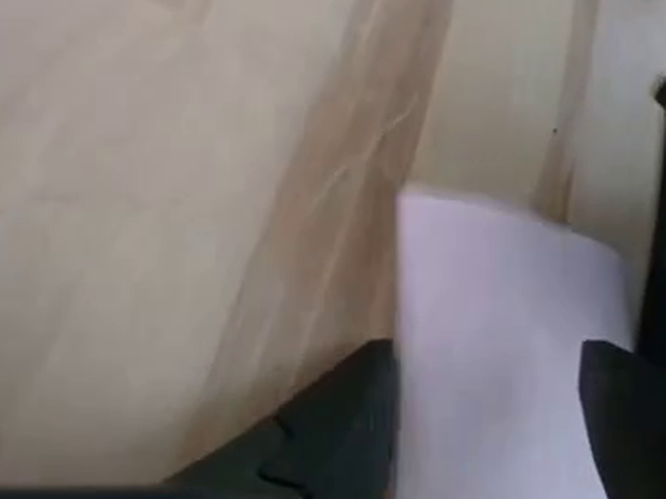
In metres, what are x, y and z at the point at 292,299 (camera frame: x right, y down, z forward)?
(-0.006, 0.007, 0.090)

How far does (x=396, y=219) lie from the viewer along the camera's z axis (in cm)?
10.0

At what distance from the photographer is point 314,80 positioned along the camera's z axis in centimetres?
10.1

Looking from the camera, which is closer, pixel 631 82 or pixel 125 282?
pixel 125 282

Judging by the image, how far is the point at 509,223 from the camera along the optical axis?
0.112 metres

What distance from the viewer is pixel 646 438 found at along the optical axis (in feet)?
0.237

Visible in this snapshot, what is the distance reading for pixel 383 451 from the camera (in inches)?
3.69

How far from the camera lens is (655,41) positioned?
15.4 centimetres

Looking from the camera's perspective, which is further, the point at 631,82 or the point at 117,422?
the point at 631,82

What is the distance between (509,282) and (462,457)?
1.28 inches

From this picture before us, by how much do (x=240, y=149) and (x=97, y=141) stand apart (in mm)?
19

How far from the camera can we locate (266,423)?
7.5 cm

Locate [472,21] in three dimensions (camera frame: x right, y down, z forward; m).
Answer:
(0.028, -0.046, 0.120)

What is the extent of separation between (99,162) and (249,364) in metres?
0.033

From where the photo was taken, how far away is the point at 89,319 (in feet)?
0.271

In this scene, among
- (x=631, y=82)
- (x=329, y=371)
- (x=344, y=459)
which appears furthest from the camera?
(x=631, y=82)

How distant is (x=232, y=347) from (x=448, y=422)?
0.127ft

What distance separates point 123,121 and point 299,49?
0.101ft

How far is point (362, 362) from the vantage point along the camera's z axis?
0.093 metres

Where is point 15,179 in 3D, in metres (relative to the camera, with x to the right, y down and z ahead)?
(-0.038, -0.008, 0.079)

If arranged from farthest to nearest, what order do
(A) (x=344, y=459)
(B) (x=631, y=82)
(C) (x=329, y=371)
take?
(B) (x=631, y=82) > (C) (x=329, y=371) > (A) (x=344, y=459)

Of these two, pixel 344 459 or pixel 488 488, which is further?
pixel 488 488

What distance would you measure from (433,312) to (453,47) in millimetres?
53
